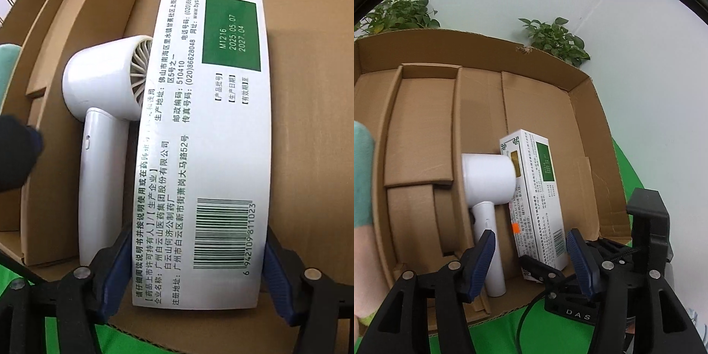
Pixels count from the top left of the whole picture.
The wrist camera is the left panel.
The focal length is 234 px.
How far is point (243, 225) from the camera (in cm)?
9.7
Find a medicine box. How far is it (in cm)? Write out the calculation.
Position in the image: (206, 146)
Edge pixels: (137, 143), (271, 151)
Apparent size = sqrt((271 - 137)^2 + (151 - 143)^2) = 134 px
Actual size ≈ 6.0 cm
Depth = focal length * actual size / apparent size = 234 * 6.0 / 134 = 10.5 cm
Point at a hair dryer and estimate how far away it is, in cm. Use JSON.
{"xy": [104, 116], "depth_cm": 12.5}
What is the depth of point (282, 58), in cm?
13.2
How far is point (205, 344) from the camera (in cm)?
7.9
